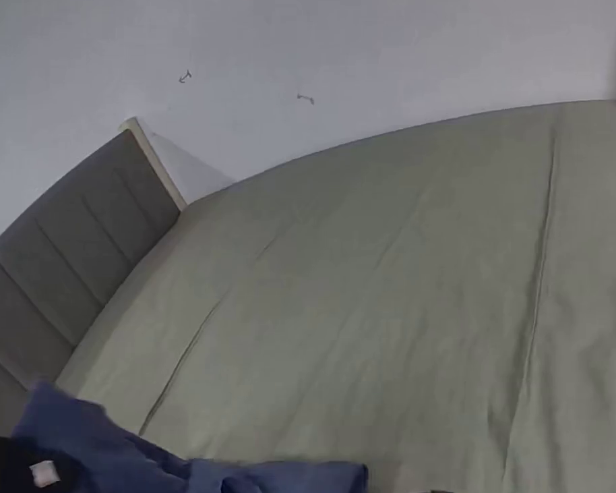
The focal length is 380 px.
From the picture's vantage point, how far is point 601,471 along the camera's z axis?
0.601 ft

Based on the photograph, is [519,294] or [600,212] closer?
[519,294]

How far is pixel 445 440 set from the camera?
273 mm

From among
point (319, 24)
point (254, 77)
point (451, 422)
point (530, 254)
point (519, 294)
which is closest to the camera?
point (451, 422)

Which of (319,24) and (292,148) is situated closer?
(319,24)

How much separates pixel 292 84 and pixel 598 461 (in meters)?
1.114

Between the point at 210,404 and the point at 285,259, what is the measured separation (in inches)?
11.22

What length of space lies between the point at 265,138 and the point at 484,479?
1130mm

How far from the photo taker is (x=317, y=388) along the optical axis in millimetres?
392

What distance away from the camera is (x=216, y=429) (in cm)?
41.5

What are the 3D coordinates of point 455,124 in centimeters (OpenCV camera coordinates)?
(34.9, -32.4, 90.6)

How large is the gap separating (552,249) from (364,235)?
0.294m

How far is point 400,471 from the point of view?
270 millimetres

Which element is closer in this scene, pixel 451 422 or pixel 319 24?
pixel 451 422

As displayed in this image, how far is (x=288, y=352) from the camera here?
1.520 feet

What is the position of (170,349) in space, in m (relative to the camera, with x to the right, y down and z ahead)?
(-0.238, 0.157, 0.619)

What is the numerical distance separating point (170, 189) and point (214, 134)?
0.884 ft

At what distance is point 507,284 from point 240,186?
97.4cm

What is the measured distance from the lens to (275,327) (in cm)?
52.0

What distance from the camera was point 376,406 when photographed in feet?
1.104

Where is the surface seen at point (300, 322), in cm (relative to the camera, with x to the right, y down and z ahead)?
(-1.1, 9.8, 49.9)

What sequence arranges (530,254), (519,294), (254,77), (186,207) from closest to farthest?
(519,294)
(530,254)
(254,77)
(186,207)

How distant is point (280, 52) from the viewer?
1.027 metres
